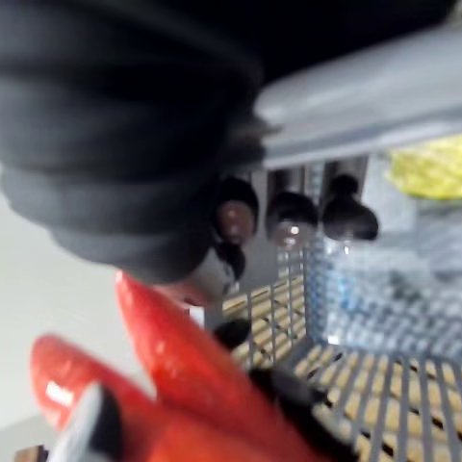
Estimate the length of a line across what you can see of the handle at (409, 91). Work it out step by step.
Actual size ≈ 1.7 cm
Opposite edges: (400, 40), (419, 139)
Apparent size = √((419 − 400)² + (139 − 40)²) = 101 px
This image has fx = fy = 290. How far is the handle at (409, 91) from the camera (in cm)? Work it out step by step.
Distance from the camera = focal length × actual size / apparent size = 290 × 1.7 / 101 = 4.9 cm
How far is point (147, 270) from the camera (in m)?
0.071
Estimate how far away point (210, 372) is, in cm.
11.7
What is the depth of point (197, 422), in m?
0.100
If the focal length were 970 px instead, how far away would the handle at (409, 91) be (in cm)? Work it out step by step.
Distance from the camera = focal length × actual size / apparent size = 970 × 1.7 / 101 = 16.3 cm
